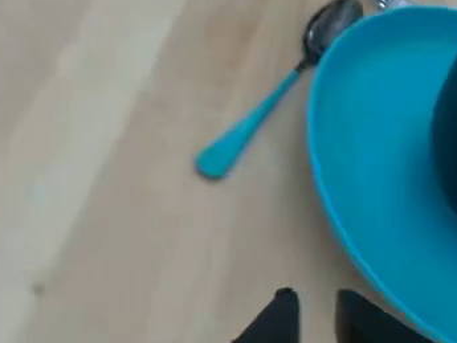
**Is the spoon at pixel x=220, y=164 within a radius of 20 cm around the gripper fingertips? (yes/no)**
yes

